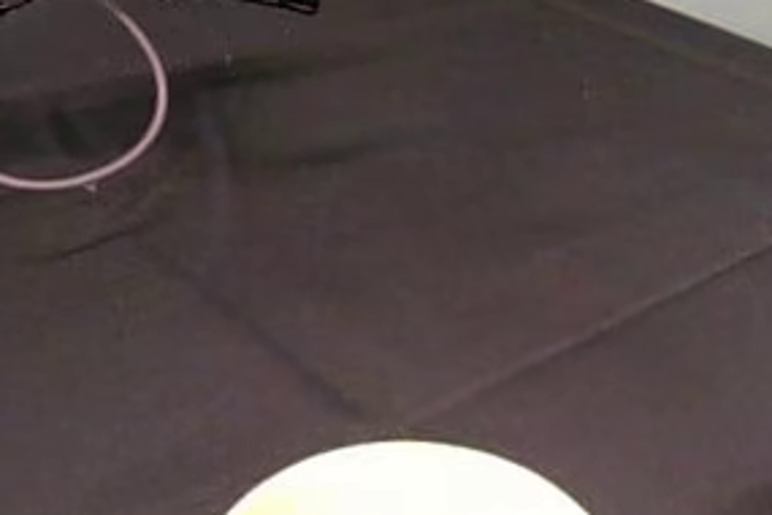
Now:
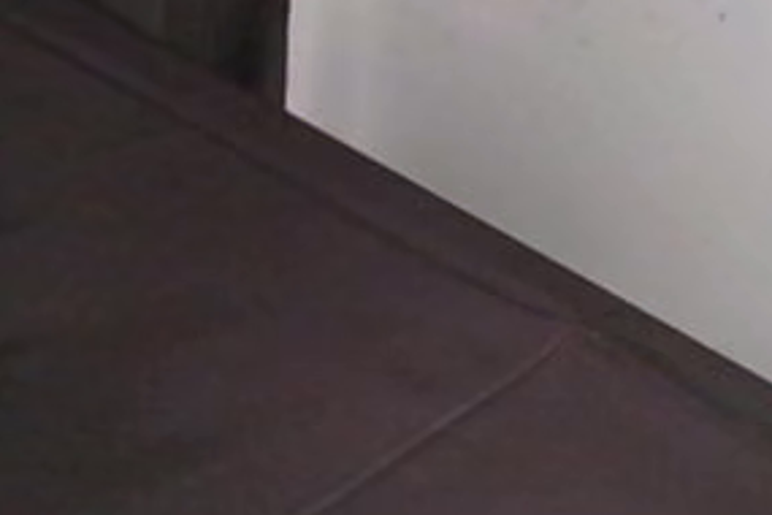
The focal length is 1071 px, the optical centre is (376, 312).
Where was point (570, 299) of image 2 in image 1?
out of view
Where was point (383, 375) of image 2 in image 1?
[755, 178]
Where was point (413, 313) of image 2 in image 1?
out of view
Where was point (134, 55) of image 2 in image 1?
out of view
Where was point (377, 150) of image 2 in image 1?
hidden
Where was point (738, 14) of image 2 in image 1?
out of view
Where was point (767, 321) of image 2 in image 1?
out of view
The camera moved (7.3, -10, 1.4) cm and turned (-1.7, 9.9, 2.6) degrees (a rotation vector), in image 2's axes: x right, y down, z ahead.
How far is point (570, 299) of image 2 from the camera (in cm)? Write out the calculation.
Match in image 1: out of view, so can't triangulate
Depth by eye ≈ 49.6 cm
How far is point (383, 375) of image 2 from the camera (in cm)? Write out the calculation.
Match in image 1: (755, 178)
Lens distortion: small
Without the rotation = (755, 178) rotated by (1.7, -9.9, -2.6) degrees = (551, 140)
Shift in y = 140 - 375 = -235 px
Pixels from centre = 140 - 312 = -172 px
Depth = (focal length * move down - pixels from centre * move ahead) / shift = (1071 * (-10) - (-172) * 1.4) / (-235) = (-10710 - (-240.8)) / (-235) = -10469.2 / (-235) = 44.5 cm
